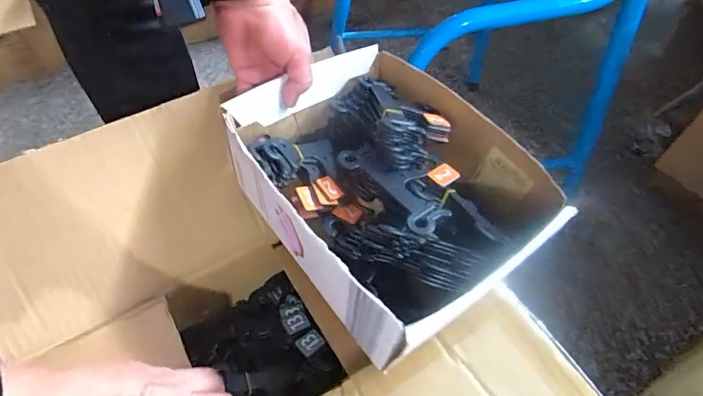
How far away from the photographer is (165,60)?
1.575 feet

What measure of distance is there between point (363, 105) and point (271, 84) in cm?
8.9

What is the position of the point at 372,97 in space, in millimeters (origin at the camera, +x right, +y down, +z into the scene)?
(20, -94, 418)

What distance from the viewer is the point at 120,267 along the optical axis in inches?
15.19

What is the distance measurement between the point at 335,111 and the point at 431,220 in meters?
0.163

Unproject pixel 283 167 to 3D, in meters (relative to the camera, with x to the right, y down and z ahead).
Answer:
(-0.055, -0.025, 0.365)

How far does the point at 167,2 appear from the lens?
33.1 centimetres

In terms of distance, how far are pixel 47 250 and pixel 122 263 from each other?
5.9 cm

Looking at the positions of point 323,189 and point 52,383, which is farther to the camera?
point 323,189

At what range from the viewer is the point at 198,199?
41.3cm

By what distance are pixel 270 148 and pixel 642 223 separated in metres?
0.643

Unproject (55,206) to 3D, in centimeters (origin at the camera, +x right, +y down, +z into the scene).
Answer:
(-24.8, 0.7, 37.5)

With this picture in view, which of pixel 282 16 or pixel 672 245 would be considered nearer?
pixel 282 16

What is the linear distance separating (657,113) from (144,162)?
0.744 metres

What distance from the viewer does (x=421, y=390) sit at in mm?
348

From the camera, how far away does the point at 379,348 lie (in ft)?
1.004

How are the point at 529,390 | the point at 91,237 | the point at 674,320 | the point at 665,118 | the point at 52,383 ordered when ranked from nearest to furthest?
the point at 52,383
the point at 529,390
the point at 91,237
the point at 674,320
the point at 665,118

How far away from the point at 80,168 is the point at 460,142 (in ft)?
1.097

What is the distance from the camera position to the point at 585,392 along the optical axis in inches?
13.51

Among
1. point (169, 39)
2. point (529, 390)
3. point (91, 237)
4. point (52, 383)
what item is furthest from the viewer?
point (169, 39)

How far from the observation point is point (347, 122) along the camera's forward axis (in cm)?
43.4

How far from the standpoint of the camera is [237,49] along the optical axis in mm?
373

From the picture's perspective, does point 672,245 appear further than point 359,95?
Yes
